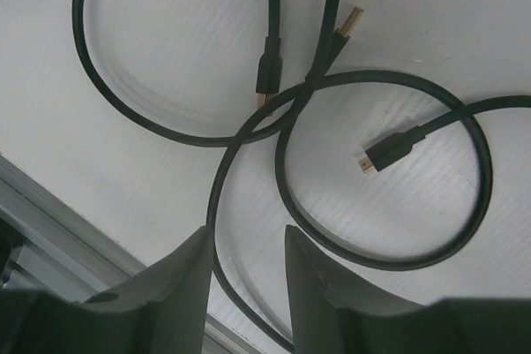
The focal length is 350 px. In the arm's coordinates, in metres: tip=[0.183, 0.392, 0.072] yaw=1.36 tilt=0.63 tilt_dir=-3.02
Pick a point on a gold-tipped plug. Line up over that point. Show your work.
Gold-tipped plug: at (355, 16)
Going straight down, the gripper lands at: (271, 200)
Error right in the image: about 0.040 m
Error up in the image: about 0.094 m
Image right, in the arm's axes = (cos(yaw), sin(yaw)) = (cos(1.36), sin(1.36)) = (0.209, 0.978)
Image up, in the arm's axes = (-sin(yaw), cos(yaw)) = (-0.978, 0.209)
Move = error right * image right + error up * image up = 0.040 * (0.209, 0.978) + 0.094 * (-0.978, 0.209) = (-0.084, 0.059) m
Goal = tip + move = (0.183, 0.392) + (-0.084, 0.059) = (0.099, 0.451) m
Length of the move = sqrt((-0.084)^2 + 0.059^2) = 0.103 m
Lined up already (within 0.02 m)? 0.103 >= 0.02, so no
